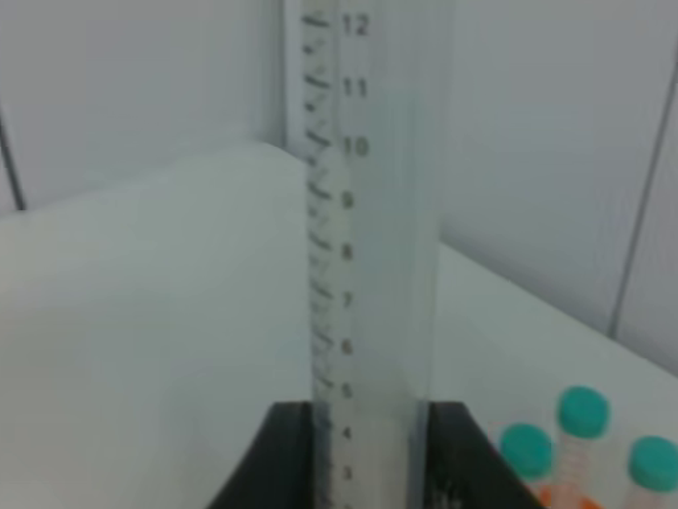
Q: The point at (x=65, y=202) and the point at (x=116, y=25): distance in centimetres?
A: I'd say 15.3 cm.
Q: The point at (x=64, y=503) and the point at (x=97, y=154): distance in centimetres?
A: I'd say 64.1 cm.
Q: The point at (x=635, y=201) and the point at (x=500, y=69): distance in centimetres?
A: I'd say 13.1 cm.
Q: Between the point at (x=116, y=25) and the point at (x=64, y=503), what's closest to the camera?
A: The closer one is the point at (x=64, y=503).
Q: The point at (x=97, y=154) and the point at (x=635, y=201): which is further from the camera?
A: The point at (x=97, y=154), it's more distant.
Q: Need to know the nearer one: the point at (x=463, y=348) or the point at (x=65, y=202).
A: The point at (x=463, y=348) is closer to the camera.
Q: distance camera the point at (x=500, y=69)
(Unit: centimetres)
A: The depth is 56.3 cm.
